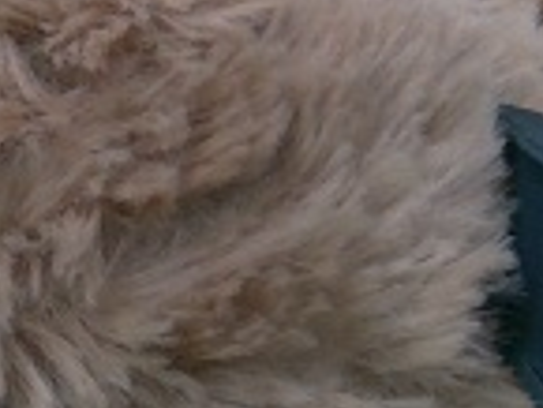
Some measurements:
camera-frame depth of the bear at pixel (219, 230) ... 3 inches
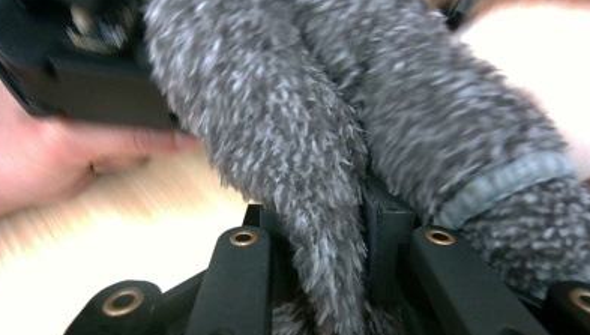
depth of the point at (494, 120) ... 3 inches
